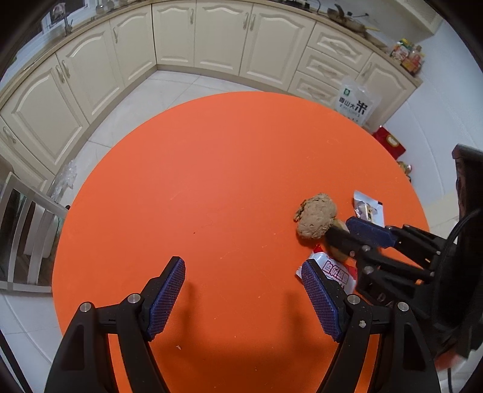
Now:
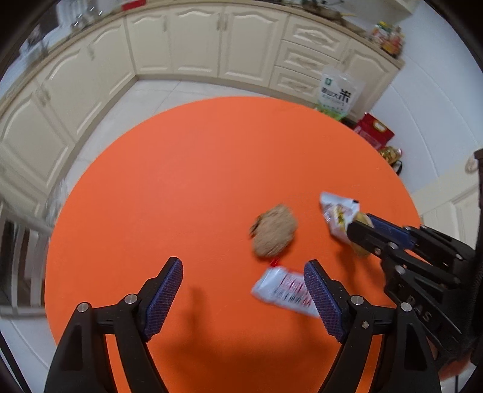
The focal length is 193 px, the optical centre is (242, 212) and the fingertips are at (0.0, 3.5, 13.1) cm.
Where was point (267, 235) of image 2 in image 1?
[310, 218]
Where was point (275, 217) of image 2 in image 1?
[317, 202]
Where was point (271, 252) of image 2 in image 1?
[315, 235]
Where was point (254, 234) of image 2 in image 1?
[300, 217]
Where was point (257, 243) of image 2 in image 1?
[302, 225]
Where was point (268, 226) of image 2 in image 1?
[312, 209]
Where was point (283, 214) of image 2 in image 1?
[323, 199]
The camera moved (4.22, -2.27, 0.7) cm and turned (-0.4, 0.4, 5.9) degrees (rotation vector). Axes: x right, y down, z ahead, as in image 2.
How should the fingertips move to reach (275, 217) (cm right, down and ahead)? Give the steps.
In image 1: (317, 202)
Lens distortion: too large to triangulate
Depth by eye ≈ 17.1 cm
Right of the camera = (x - centre x) * depth / focal length = (275 - 242) * 17.1 / 193 = 2.9 cm
Down from the camera = (y - centre y) * depth / focal length = (217 - 212) * 17.1 / 193 = 0.4 cm
From the fingertips = (right, down, depth) - fingertips = (2.9, 0.4, 17.1) - (0.0, 3.5, 13.1) = (2.9, -3.1, 4.0) cm
Between the fingers? no
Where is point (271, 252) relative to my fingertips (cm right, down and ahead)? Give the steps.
In image 1: (315, 235)
Lens distortion: small
With the camera's turn undone = (315, 235) rotated by (0.4, -0.4, -5.9) degrees = (315, 226)
Disparity in x = 315 - 271 = 44 px
Pixels from centre = 315 - 242 = 73 px
Depth = (focal length * move right - pixels from centre * move ahead) / disparity = (193 * 4.22 - 73 * 0.7) / 44 = (814.46 - 51.1) / 44 = 763.36 / 44 = 17.3 cm
Right of the camera ≈ 2.7 cm
Down from the camera ≈ 3.7 cm
From the fingertips = (right, down, depth) - fingertips = (2.7, 3.7, 17.3) - (0.0, 3.5, 13.1) = (2.7, 0.2, 4.2) cm
Between the fingers? no
